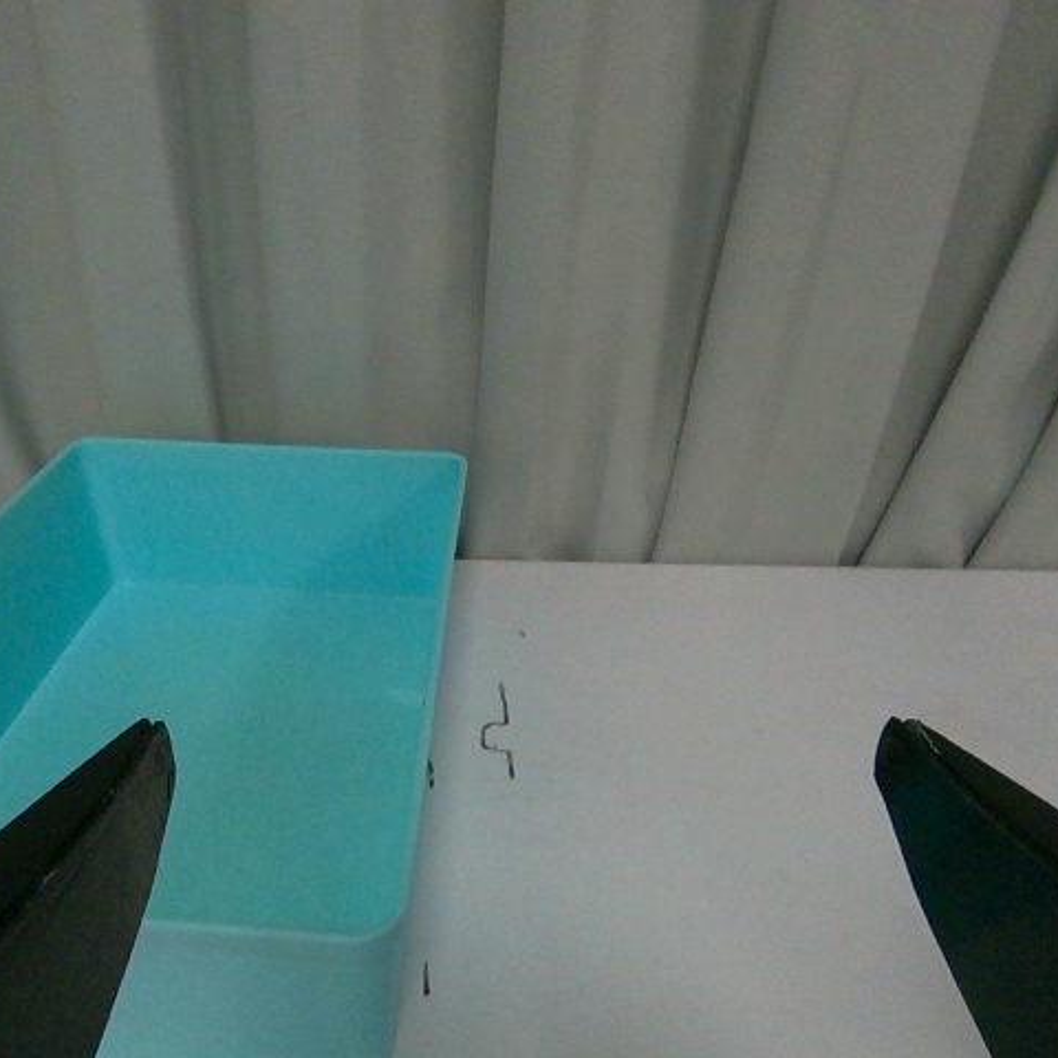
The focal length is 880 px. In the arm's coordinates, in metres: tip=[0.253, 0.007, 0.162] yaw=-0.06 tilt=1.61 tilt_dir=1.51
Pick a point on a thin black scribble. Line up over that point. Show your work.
Thin black scribble: pixel (505, 721)
Going straight down, the gripper lands: below the picture
Gap right in the picture ~ 0.036 m
Gap up in the picture ~ 0.292 m
Picture right, in the arm's axes = (cos(yaw), sin(yaw)) = (cos(-0.06), sin(-0.06)) = (0.998, -0.060)
Picture up, in the arm's axes = (-sin(yaw), cos(yaw)) = (0.060, 0.998)
Move = gap right * picture right + gap up * picture up = 0.036 * (0.998, -0.060) + 0.292 * (0.060, 0.998) = (0.053, 0.289) m
Goal = tip + move = (0.253, 0.007) + (0.053, 0.289) = (0.306, 0.296) m
Distance to move = sqrt(0.053**2 + 0.289**2) = 0.294 m
Lined up already (within 0.02 m)? 0.294 >= 0.02, so no
